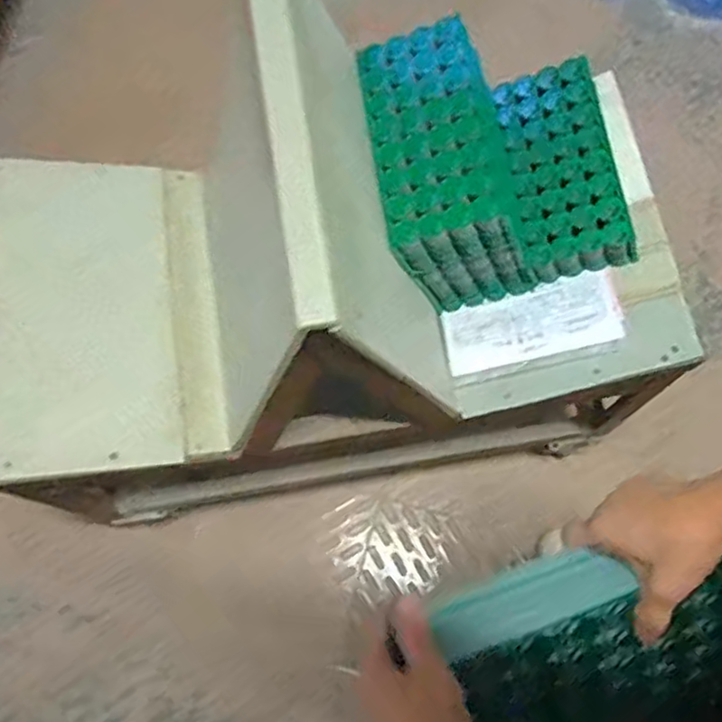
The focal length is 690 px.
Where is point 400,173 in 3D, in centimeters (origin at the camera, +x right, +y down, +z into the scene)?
(4.6, -20.8, 77.6)

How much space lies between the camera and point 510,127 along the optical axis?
88.9cm

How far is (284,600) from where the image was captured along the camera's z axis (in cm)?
131.7

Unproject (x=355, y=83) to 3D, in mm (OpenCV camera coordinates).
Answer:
(-4, -320, 813)

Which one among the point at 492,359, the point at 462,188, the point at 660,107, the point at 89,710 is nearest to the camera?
the point at 462,188

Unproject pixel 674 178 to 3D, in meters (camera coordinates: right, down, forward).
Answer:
(0.647, -0.373, 1.395)

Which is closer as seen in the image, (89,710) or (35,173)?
(35,173)

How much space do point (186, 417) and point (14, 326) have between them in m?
0.23

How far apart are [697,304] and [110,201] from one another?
42.85 inches

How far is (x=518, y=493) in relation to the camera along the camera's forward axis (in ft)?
4.09

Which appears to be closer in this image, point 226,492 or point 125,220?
point 125,220

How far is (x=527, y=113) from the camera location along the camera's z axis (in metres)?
0.89

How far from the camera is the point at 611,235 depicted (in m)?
0.81

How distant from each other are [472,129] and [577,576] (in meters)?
0.51

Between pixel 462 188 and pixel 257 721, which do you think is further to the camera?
pixel 257 721

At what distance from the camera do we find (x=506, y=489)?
4.101 ft

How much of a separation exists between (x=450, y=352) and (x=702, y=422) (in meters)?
0.64

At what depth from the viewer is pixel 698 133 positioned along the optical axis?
1533mm

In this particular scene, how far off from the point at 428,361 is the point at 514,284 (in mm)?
147

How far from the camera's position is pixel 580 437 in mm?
1170

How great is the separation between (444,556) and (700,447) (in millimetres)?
507

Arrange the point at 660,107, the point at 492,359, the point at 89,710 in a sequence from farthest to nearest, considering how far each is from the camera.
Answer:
the point at 660,107 > the point at 89,710 > the point at 492,359

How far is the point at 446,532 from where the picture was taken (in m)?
1.24
